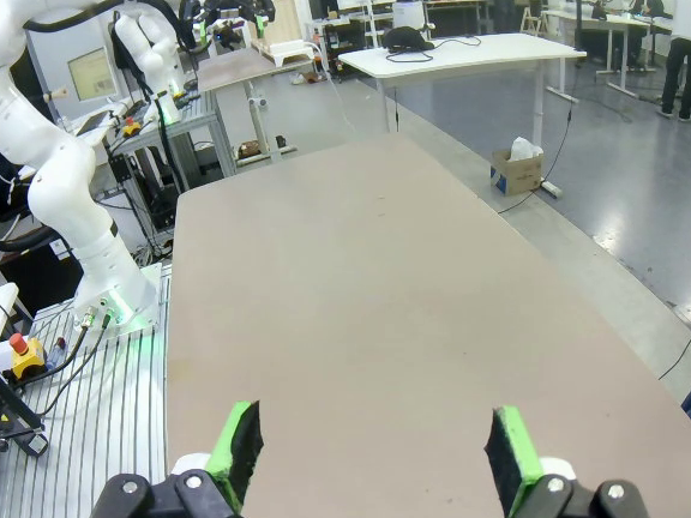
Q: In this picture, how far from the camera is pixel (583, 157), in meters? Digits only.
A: 2.868
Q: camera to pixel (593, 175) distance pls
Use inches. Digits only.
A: 104.2
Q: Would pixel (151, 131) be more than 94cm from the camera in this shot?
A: Yep
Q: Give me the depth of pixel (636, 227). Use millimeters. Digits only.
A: 2125
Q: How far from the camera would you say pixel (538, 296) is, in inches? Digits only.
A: 22.9
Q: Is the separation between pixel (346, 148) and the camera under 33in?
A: Nope
